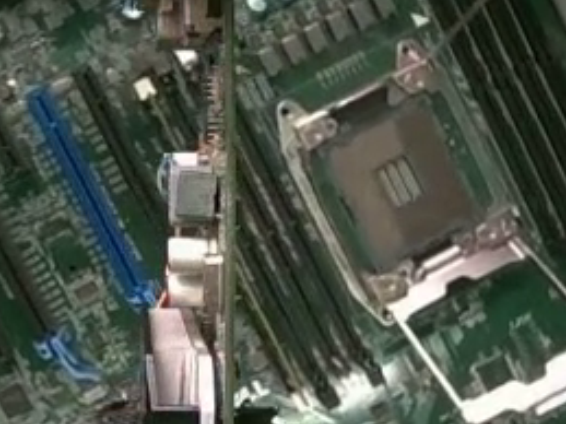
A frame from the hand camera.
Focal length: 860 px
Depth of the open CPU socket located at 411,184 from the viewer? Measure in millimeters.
369 millimeters
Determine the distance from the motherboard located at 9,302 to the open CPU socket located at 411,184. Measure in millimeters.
172 millimeters
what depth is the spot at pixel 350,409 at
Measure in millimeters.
370 millimeters
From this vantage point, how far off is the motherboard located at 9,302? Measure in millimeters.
339 millimeters
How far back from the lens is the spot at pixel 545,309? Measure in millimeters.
384 millimeters
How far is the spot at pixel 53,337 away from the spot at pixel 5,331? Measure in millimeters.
22 millimeters
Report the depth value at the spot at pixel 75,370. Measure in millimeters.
344 millimeters
